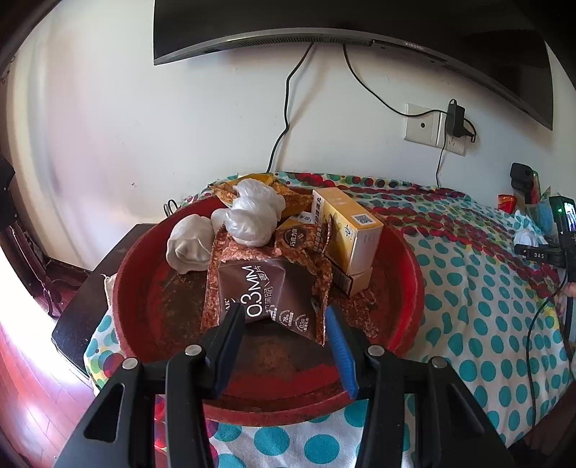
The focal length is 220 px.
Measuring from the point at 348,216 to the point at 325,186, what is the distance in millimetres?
278

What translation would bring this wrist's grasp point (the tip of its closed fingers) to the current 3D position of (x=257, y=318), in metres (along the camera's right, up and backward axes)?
(-0.020, -0.020, -0.038)

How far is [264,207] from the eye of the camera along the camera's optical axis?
182mm

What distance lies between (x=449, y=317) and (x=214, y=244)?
262mm

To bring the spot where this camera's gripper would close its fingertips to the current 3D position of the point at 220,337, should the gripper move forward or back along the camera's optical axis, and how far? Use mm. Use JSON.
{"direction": "back", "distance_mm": 48}

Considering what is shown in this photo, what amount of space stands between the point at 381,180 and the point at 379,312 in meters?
0.344

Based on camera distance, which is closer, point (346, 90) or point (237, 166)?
point (346, 90)

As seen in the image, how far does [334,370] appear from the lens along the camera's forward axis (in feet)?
0.506

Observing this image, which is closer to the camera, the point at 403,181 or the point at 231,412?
the point at 231,412

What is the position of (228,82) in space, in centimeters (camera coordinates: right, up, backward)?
(-12.0, 35.5, -36.5)

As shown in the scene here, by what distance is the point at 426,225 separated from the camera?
0.322 metres

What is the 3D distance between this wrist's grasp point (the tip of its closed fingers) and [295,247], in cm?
6.1

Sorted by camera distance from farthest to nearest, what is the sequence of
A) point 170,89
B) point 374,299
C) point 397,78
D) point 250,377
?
point 170,89
point 397,78
point 374,299
point 250,377

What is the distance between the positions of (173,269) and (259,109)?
0.364 metres

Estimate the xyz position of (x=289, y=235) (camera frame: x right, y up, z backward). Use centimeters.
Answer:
(0.5, 1.1, -18.7)

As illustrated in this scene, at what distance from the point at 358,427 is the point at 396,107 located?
51.5 cm

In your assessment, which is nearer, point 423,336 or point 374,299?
point 423,336

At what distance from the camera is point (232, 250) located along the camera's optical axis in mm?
185

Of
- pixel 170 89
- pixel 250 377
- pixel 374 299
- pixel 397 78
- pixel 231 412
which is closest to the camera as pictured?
pixel 231 412

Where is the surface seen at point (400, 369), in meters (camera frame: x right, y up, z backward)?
(0.040, -0.042, -0.061)

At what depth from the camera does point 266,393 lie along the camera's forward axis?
0.140m

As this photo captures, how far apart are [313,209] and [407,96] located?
1.192ft

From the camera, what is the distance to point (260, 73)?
0.348 metres

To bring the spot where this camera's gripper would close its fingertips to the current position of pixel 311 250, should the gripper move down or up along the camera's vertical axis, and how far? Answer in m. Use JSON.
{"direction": "up", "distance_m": 0.033}

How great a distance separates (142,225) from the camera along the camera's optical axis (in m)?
0.625

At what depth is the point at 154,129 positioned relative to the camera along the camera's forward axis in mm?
440

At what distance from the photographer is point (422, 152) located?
0.392m
